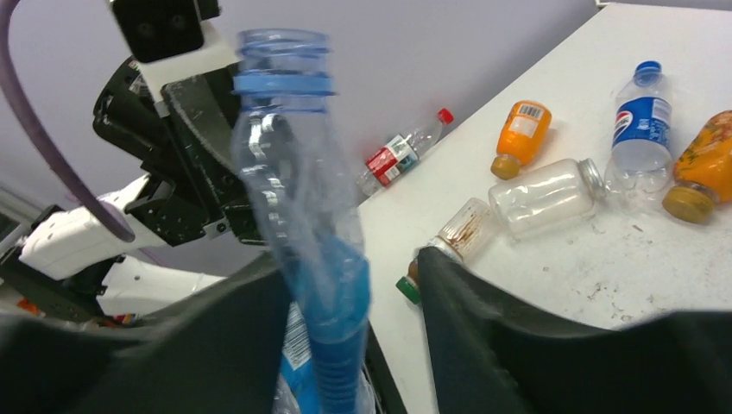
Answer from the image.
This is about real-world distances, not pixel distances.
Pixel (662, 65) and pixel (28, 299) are 893 millimeters apart.
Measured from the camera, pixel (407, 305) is 546 millimeters away.
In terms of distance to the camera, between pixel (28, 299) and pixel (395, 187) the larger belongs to pixel (395, 187).
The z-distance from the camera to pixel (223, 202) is 224 millimeters.
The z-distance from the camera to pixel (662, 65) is 550 millimeters.
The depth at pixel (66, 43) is 528 millimeters.
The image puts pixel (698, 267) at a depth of 370 millimeters.
